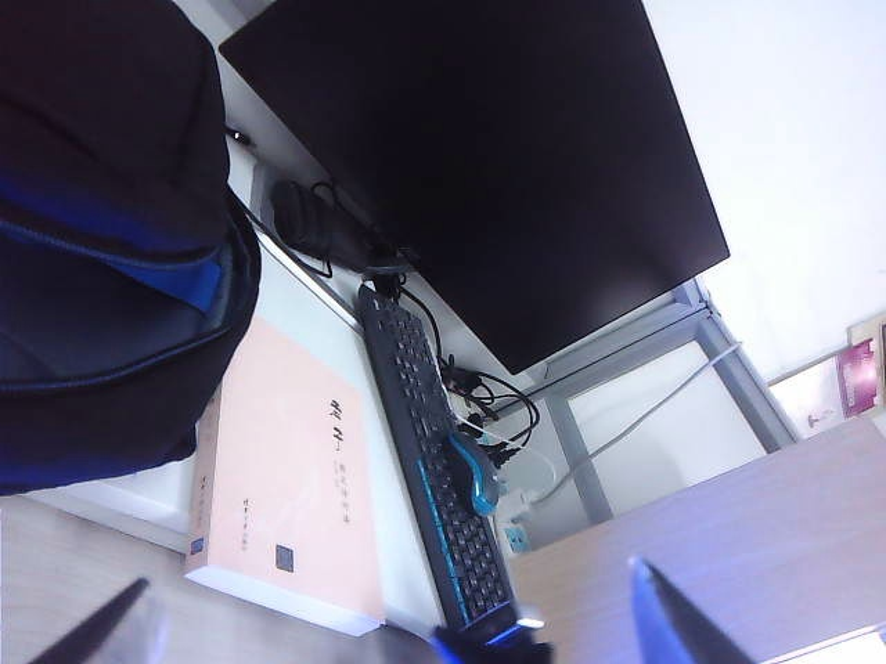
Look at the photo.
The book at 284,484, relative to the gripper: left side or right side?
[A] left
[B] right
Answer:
[A]
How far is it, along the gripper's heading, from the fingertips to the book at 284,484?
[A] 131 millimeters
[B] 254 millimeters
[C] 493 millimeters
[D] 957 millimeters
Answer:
[B]
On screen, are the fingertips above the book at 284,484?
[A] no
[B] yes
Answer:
[A]
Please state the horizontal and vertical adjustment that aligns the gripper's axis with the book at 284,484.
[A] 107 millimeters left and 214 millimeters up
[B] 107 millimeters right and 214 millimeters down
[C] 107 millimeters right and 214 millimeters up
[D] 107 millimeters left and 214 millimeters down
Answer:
[D]
